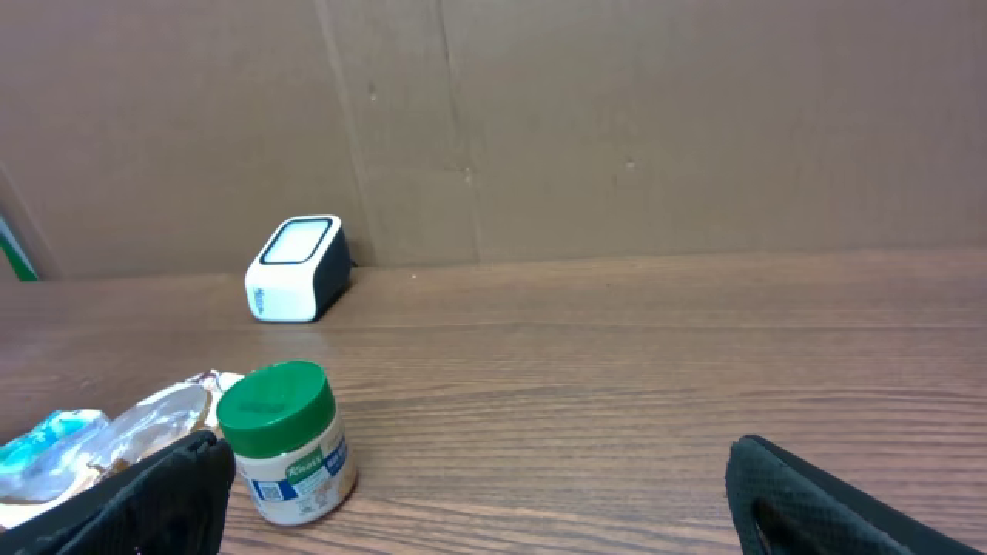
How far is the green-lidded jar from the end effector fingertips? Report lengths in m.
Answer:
about 0.235 meters
